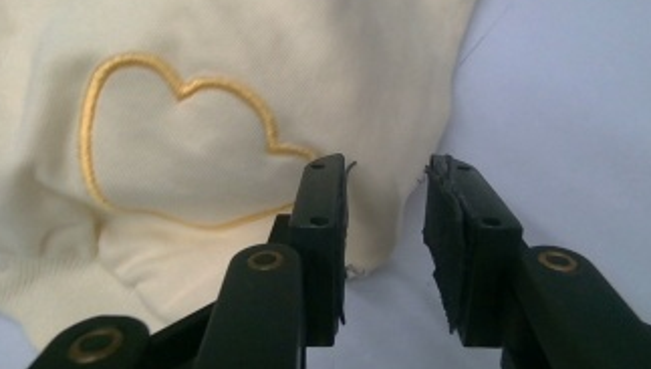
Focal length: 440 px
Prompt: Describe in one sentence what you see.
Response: My open black gripper is in front of a cream fabric item with a gold stitched outline, lying on a plain pale surface.

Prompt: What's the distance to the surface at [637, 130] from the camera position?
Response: The camera is 15 centimetres from the surface at [637, 130].

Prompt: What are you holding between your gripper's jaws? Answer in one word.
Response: Nothing

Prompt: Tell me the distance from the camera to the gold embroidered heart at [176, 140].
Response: It's about 14 centimetres away.

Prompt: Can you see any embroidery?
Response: Yes, a gold outline.

